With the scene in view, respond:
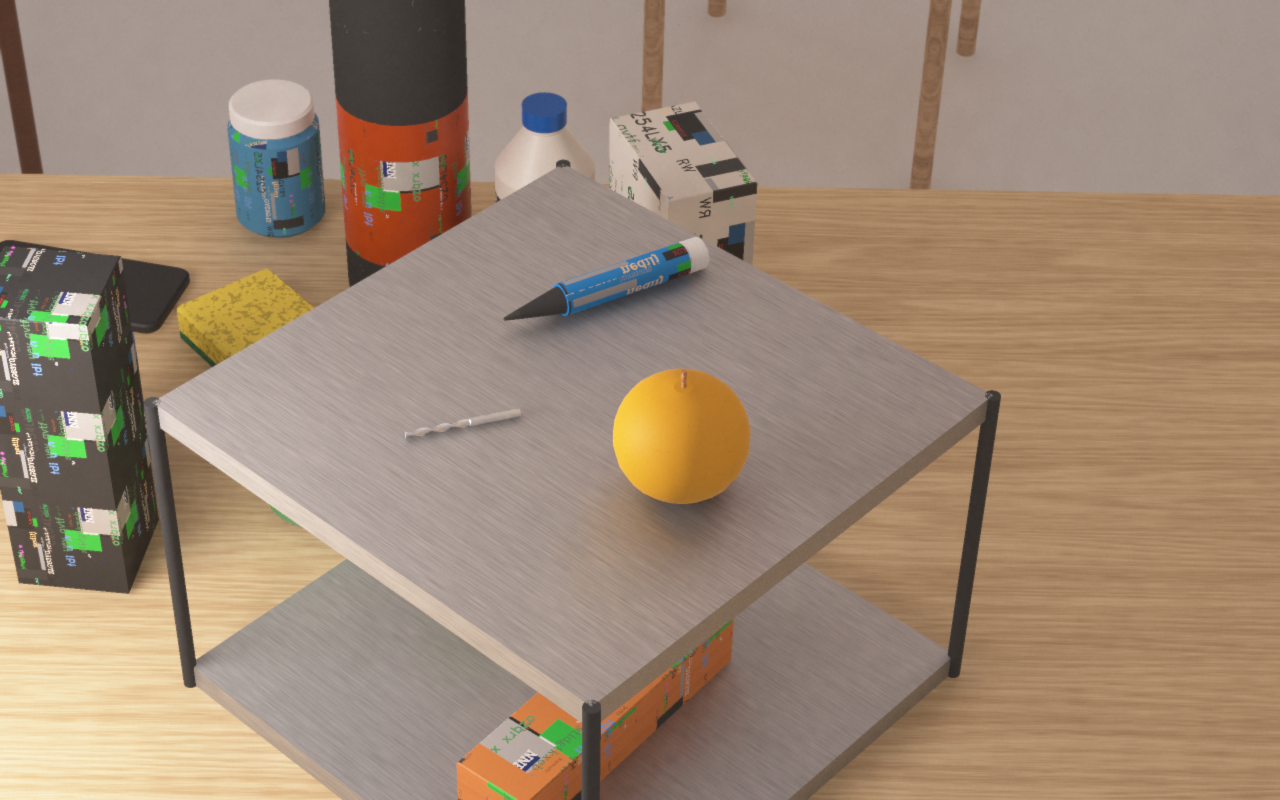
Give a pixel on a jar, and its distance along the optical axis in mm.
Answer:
[276,158], 1693 mm

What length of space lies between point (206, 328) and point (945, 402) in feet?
1.853

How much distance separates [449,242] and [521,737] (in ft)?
0.943

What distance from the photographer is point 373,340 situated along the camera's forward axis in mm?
1312

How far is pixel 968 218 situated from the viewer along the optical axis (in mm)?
1780

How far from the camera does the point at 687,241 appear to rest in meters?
1.358

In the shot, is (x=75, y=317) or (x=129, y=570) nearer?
(x=75, y=317)

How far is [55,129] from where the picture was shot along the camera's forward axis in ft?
11.053

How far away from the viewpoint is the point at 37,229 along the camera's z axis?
1746 millimetres

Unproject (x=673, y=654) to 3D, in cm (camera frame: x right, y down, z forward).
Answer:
(1.6, 12.0, 114.4)

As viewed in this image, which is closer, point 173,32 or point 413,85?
point 413,85

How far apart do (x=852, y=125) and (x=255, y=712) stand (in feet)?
7.192

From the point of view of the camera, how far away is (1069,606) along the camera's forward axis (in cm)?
146.5

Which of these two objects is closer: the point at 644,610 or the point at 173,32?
the point at 644,610

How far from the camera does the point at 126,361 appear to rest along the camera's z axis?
55.42 inches

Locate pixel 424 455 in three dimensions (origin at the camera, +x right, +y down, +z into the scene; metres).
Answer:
(-0.111, 0.028, 1.239)

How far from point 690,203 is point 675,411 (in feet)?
1.171

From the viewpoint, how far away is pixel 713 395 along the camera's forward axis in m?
1.185
